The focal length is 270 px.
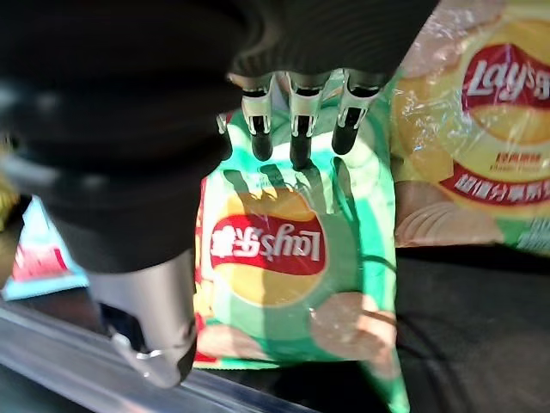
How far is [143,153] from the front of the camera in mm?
48

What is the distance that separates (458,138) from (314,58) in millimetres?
151

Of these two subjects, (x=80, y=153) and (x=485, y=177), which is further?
(x=485, y=177)

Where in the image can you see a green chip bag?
[292, 268]

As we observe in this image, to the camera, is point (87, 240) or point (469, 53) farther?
point (469, 53)

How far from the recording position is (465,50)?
0.167 m

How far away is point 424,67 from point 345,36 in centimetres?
14.9

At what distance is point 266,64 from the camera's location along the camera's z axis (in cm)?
7.4

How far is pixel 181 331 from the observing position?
79 millimetres

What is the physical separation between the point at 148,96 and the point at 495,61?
213mm

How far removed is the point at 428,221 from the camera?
18.5 cm

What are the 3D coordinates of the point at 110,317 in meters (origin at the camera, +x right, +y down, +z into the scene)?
(-0.040, 0.026, 0.072)

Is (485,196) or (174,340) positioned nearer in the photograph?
(174,340)

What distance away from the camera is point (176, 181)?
54 mm

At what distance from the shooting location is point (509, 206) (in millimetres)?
173

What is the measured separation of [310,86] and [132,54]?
0.286 ft

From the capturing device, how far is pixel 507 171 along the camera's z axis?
16.9cm

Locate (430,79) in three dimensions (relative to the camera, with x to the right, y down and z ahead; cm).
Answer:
(10.8, -9.0, 17.5)
